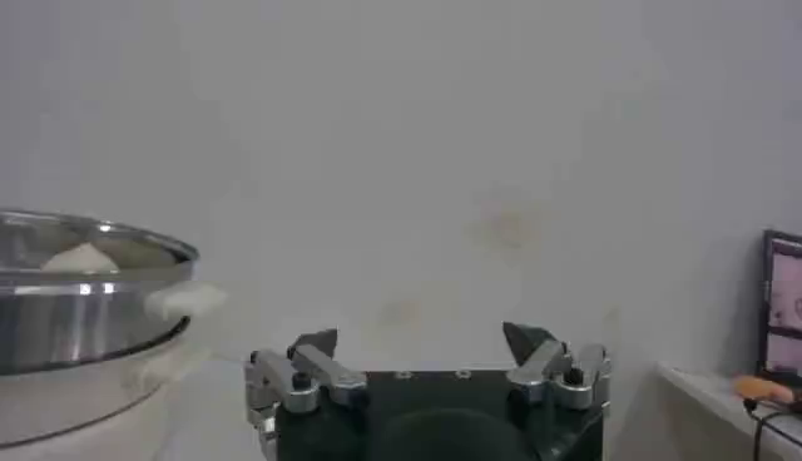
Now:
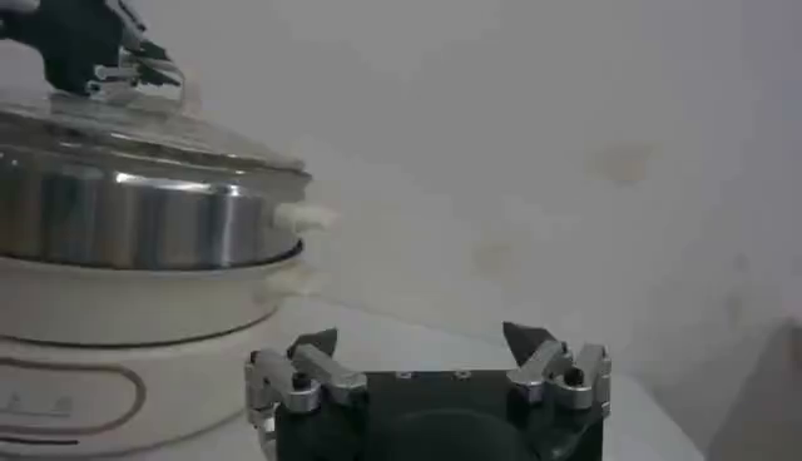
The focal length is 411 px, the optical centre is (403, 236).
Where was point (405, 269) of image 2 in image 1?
[312, 328]
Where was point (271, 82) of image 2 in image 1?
[182, 146]
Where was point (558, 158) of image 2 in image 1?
[452, 224]
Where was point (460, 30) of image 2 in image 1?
[361, 107]
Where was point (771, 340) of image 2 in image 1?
[640, 384]
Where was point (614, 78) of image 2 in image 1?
[498, 154]
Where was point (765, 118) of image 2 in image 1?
[622, 192]
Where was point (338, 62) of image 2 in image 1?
[248, 130]
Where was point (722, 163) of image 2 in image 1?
[591, 230]
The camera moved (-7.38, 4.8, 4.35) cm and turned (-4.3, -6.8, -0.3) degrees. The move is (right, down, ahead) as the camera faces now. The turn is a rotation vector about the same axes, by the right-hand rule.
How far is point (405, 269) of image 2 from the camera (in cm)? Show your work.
Same point in image 1: (312, 328)
Lens distortion: small
Corrected for the turn = (312, 328) rotated by (4.3, 6.8, 0.3) degrees = (363, 294)
Disparity in x = 363 − 405 = -42 px
Pixels from centre = 363 − 403 = -40 px
Depth = (focal length × move right − pixels from centre × move ahead) / disparity = (411 × (-7.38) − (-40) × 4.35) / (-42) = (-3033.18 − (-174)) / (-42) = -2859.18 / (-42) = 68.1 cm
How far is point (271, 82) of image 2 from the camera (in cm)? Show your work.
Same point in image 1: (182, 146)
Lens distortion: small
Corrected for the turn = (182, 146) rotated by (4.3, 6.8, 0.3) degrees = (238, 118)
Disparity in y = 118 − 82 = 36 px
Pixels from centre = 118 − 236 = -118 px
Depth = (focal length × move down − pixels from centre × move ahead) / disparity = (411 × 4.8 − (-118) × 4.35) / 36 = (1972.8 − (-513.3)) / 36 = 2486.1 / 36 = 69.1 cm
